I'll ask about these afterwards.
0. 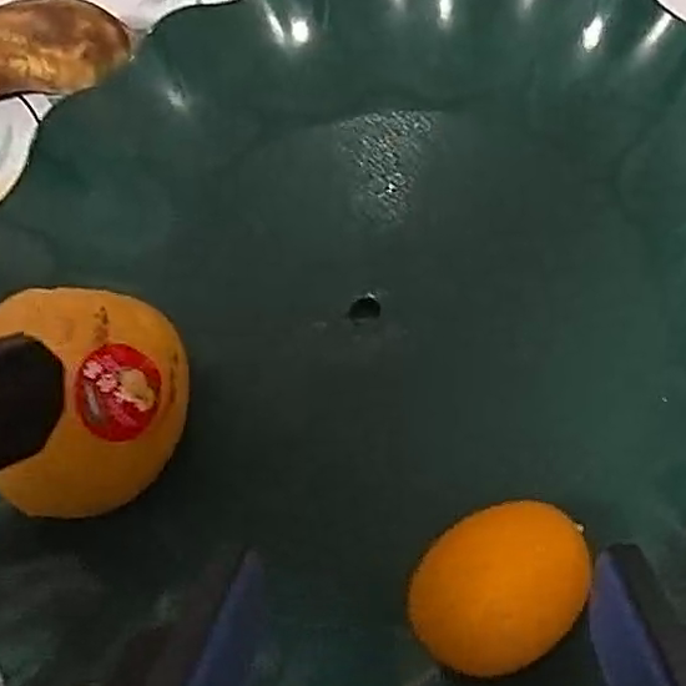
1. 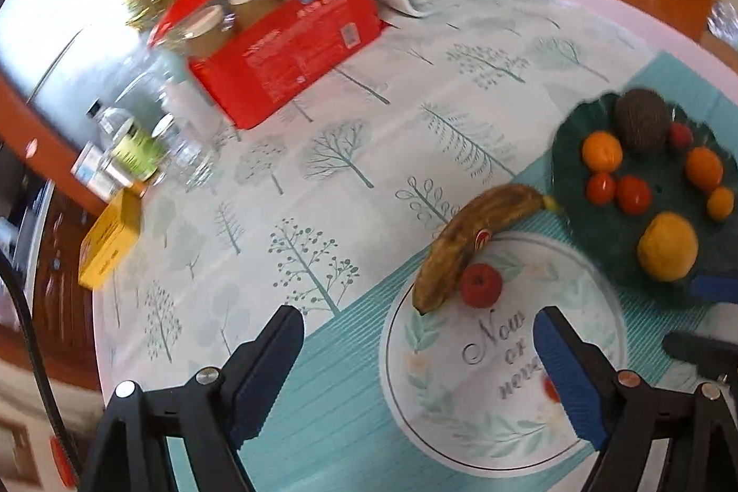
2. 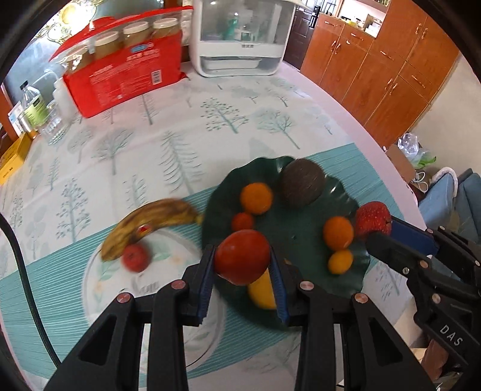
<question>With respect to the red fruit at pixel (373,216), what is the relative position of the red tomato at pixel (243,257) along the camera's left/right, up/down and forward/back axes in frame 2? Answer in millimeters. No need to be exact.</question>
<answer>left by 94 millimeters, down by 22 millimeters, back by 3 millimeters</answer>
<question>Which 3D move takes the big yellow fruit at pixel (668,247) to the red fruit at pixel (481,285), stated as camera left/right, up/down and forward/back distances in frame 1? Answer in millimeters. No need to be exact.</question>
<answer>left by 143 millimeters, down by 28 millimeters, forward by 45 millimeters</answer>
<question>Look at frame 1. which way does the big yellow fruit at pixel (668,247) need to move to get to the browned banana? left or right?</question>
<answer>left</answer>
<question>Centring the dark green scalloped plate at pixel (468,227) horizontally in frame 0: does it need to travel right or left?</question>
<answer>left</answer>
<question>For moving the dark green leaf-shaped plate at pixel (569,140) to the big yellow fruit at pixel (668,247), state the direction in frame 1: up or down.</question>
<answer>down</answer>
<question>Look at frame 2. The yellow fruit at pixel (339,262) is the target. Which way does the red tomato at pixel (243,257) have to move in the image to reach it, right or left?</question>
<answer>right</answer>
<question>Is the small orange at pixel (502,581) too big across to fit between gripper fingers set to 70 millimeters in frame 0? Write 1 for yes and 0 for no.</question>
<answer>0</answer>
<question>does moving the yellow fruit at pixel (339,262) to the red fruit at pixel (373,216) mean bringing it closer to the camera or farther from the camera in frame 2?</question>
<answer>closer</answer>
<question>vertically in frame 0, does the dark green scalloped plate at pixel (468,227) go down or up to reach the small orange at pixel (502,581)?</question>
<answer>down</answer>
